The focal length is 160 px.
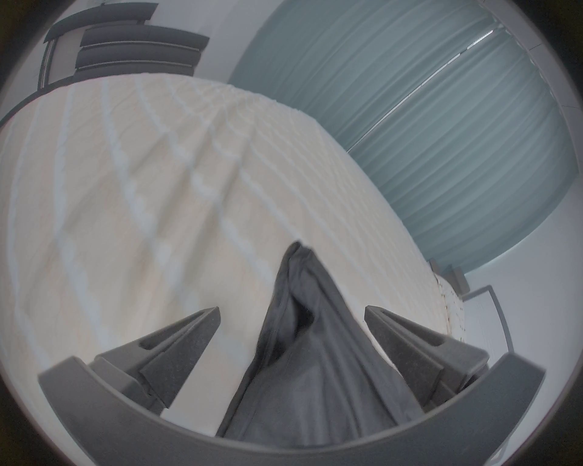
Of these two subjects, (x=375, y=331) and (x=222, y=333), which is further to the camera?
(x=222, y=333)

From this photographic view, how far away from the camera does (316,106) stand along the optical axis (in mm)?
1154

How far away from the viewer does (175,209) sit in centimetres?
12.8

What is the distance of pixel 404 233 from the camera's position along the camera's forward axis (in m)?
0.821

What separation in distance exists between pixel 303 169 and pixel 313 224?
6.35 inches

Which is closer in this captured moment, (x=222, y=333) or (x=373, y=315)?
(x=373, y=315)

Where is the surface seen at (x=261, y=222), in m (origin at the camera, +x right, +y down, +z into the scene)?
(-0.036, -0.013, 0.193)

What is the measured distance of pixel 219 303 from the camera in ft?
0.385

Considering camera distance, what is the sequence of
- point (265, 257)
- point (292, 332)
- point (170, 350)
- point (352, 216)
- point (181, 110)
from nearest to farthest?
point (170, 350) < point (292, 332) < point (265, 257) < point (181, 110) < point (352, 216)

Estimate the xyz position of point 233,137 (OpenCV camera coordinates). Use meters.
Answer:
(-0.103, -0.173, 0.248)

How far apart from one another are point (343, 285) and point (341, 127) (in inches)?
54.48

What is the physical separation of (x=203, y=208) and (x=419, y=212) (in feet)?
5.134

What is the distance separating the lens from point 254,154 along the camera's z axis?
0.262 m

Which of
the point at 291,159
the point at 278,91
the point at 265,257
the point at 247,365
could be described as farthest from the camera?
the point at 278,91

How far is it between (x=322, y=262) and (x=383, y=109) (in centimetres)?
139.6

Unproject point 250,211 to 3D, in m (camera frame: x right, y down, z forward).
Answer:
(-0.051, -0.027, 0.190)

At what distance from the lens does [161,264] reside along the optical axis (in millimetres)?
100

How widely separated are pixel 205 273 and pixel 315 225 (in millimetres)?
189

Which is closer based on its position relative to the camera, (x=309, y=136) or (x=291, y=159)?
(x=291, y=159)

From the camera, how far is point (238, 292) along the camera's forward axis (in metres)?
0.133

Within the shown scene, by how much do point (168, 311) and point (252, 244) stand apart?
0.103 metres

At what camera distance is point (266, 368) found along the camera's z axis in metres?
0.106

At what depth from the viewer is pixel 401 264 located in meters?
0.482
